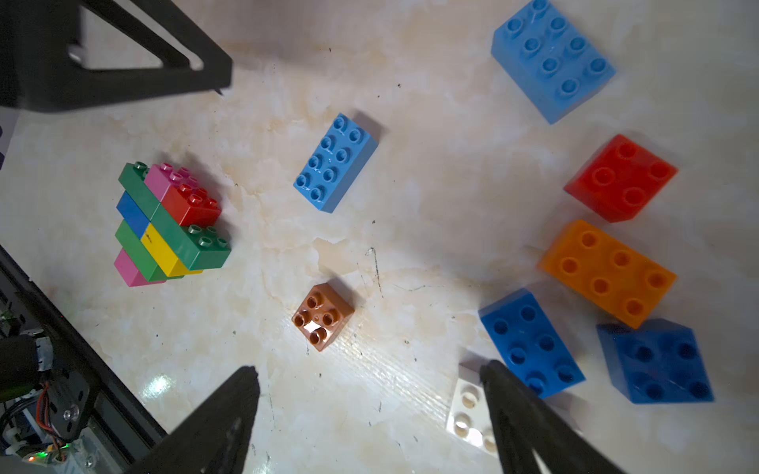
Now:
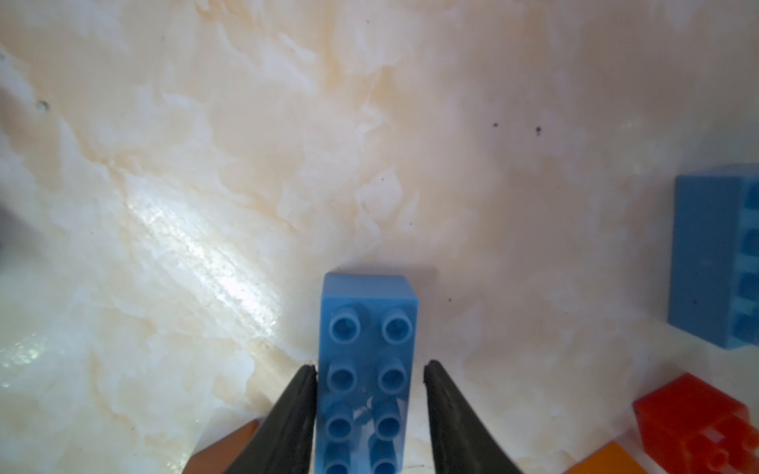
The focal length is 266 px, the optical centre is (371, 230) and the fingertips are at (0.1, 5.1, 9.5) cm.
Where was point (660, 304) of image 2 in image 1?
[536, 115]
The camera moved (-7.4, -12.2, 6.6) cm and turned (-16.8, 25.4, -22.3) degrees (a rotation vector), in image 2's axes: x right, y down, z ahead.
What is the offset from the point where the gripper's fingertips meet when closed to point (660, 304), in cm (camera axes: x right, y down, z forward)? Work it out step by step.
Match in image 1: (536, 115)
Lens distortion: small
Corrected for the turn = (536, 115) rotated by (16.8, -25.4, 22.3) degrees = (456, 93)
Parallax in y = 93 - 304 = -211 px
Pixels from centre = 93 - 230 = -137 px
Depth = (focal length * move down - pixels from centre * move ahead) / parallax = (266 * (-12.2) - (-137) * 6.6) / (-211) = (-3245.2 - (-904.2)) / (-211) = -2341 / (-211) = 11.1 cm
Right of the camera: about 12.1 cm
Down from the camera: about 2.9 cm
Offset = (right, down, depth) - fingertips = (12.1, 2.9, 11.1) - (0.1, 5.1, 9.5) = (12.0, -2.2, 1.6) cm
Between the fingers? no
